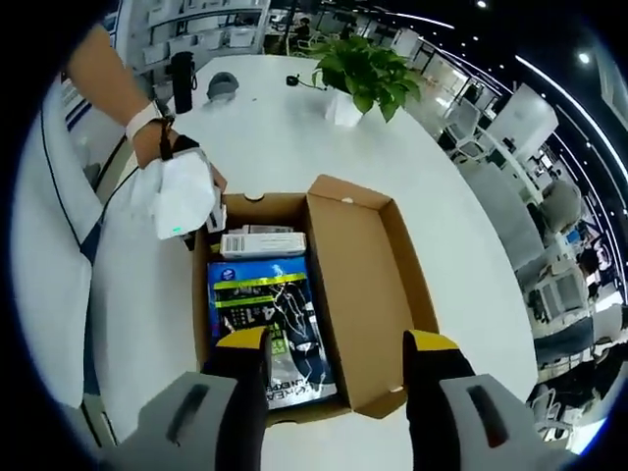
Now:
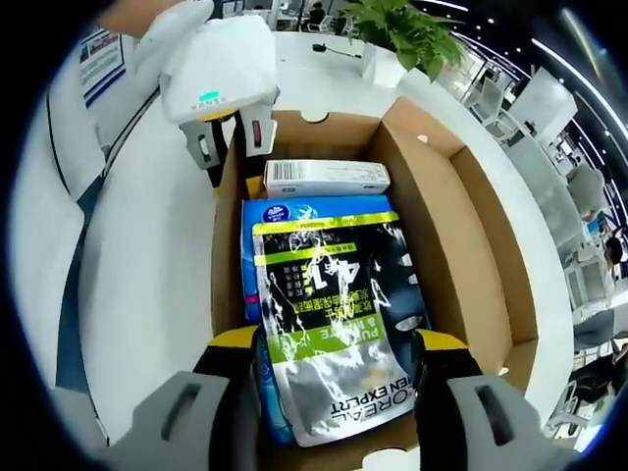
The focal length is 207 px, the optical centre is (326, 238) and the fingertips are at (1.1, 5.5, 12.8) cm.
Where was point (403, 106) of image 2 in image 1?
[324, 180]
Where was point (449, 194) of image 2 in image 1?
[363, 249]
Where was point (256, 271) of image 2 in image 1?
[216, 310]
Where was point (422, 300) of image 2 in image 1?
[318, 333]
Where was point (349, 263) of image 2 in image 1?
[268, 308]
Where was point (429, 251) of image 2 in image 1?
[323, 301]
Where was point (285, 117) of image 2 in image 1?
[232, 199]
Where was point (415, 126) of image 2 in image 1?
[338, 192]
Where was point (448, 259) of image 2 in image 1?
[333, 308]
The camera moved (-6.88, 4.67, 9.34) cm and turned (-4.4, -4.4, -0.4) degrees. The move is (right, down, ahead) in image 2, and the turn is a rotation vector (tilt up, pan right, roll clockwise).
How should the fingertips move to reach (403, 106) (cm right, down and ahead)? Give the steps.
In image 1: (324, 180)
Lens distortion: too large to triangulate
Depth ≈ 18.9 cm
Right of the camera ≈ 8.8 cm
Down from the camera ≈ -15.1 cm
Offset = (right, down, depth) - fingertips = (8.8, -15.1, 18.9) - (1.1, 5.5, 12.8) = (7.7, -20.6, 6.1) cm
Between the fingers? no
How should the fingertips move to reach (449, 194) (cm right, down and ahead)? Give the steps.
In image 1: (363, 249)
Lens distortion: too large to triangulate
Depth ≈ 19.9 cm
Right of the camera ≈ 13.8 cm
Down from the camera ≈ -5.0 cm
Offset = (right, down, depth) - fingertips = (13.8, -5.0, 19.9) - (1.1, 5.5, 12.8) = (12.7, -10.5, 7.1) cm
Between the fingers? no
